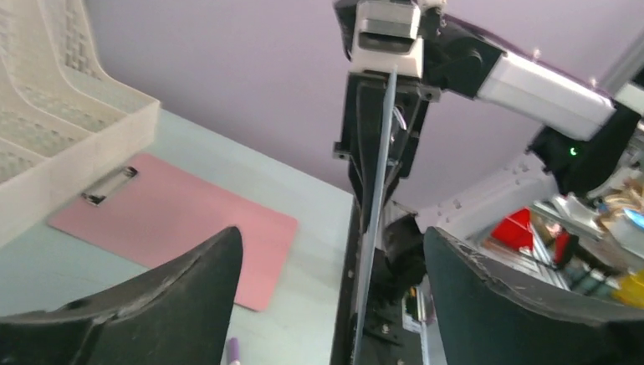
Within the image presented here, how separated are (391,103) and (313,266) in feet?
1.29

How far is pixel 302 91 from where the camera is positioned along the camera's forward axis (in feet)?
2.59

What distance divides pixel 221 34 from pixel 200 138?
21.8cm

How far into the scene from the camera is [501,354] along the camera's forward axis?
0.254 ft

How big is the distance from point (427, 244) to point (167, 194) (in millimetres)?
550

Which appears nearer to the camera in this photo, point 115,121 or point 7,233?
point 7,233

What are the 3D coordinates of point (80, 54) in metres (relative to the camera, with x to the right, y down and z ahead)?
(-0.415, -0.219, 0.636)

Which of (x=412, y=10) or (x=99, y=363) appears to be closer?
(x=99, y=363)

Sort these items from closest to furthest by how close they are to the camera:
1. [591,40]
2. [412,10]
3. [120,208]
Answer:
[412,10] < [120,208] < [591,40]

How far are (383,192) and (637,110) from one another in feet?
1.12

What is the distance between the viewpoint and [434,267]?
0.430 feet

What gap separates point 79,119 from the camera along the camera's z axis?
66.4 centimetres

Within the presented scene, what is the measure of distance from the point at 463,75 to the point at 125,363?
0.36 m

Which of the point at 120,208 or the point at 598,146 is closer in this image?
the point at 598,146

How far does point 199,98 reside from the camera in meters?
0.83

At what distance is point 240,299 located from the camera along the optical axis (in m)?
0.50

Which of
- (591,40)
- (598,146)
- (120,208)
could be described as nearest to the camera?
(598,146)

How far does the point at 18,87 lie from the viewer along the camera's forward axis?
66.4cm

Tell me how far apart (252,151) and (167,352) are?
74.8cm

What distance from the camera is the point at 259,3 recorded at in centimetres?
71.4

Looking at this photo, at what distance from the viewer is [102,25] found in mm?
780

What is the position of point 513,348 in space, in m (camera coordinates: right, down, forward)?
(0.040, 0.034, 0.072)

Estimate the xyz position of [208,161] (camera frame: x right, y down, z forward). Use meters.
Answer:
(-0.224, -0.042, 0.724)
